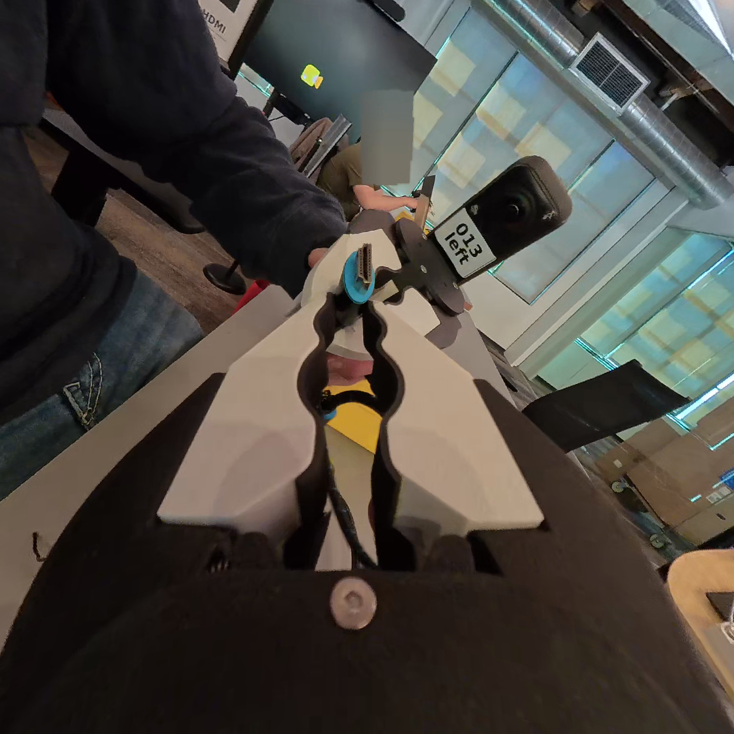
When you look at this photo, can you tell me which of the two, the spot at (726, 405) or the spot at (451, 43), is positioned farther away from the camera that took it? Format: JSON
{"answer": "spot at (451, 43)"}

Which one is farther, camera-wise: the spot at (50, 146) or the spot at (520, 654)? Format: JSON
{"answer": "spot at (50, 146)"}

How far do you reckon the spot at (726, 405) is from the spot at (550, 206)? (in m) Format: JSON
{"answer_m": 4.340}

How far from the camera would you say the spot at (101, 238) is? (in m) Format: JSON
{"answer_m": 0.387}

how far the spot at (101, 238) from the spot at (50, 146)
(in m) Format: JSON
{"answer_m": 1.553}

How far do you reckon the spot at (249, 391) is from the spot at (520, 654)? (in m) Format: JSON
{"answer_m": 0.067}

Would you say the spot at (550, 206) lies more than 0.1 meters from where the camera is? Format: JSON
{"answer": true}

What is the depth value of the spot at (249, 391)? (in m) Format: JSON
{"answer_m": 0.089}

